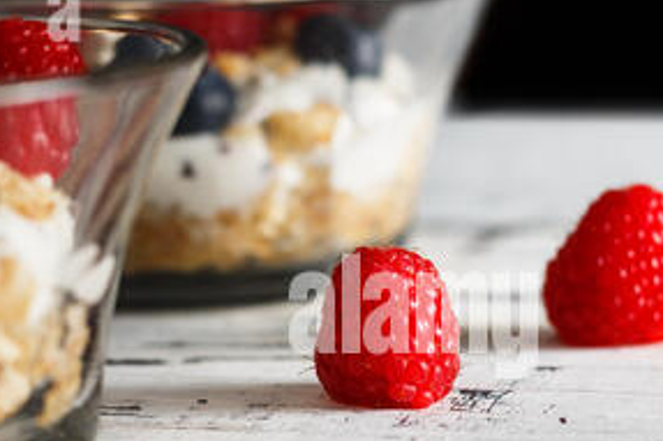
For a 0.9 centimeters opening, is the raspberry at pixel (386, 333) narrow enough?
no
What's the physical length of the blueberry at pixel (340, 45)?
1.5 centimeters
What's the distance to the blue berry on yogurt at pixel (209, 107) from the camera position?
39.6 centimeters
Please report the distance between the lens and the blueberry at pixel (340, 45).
40.5 centimeters
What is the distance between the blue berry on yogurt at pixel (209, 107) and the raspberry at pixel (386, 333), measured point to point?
6.3 centimeters
